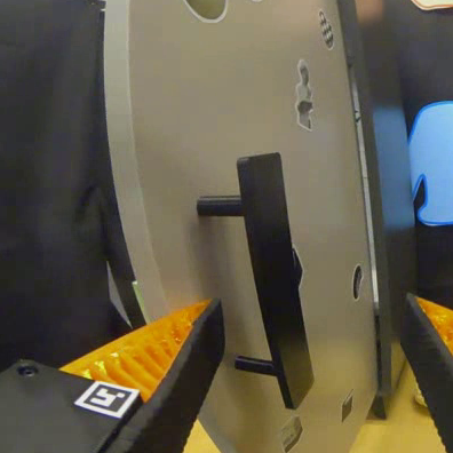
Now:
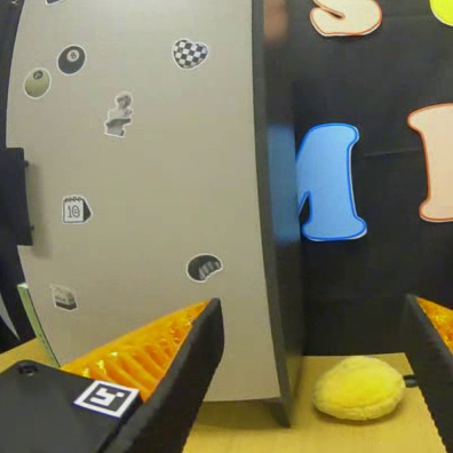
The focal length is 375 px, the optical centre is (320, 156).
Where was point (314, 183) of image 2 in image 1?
[428, 165]
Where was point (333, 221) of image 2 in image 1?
[449, 204]
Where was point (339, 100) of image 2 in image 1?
[450, 76]
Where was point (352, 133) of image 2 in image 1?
out of view
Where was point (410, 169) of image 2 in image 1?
out of view
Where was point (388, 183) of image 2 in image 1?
out of view
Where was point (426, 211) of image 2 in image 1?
out of view
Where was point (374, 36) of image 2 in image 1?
out of view
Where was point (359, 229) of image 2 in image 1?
out of view
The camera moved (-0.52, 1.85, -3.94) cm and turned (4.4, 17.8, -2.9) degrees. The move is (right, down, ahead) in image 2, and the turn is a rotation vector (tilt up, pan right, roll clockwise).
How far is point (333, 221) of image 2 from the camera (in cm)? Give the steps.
In image 1: (449, 204)
Lens distortion: too large to triangulate
Depth by eye ≈ 82.5 cm
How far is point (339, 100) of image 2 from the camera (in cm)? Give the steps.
In image 1: (450, 76)
Lens distortion: too large to triangulate
Depth by eye ≈ 82.2 cm
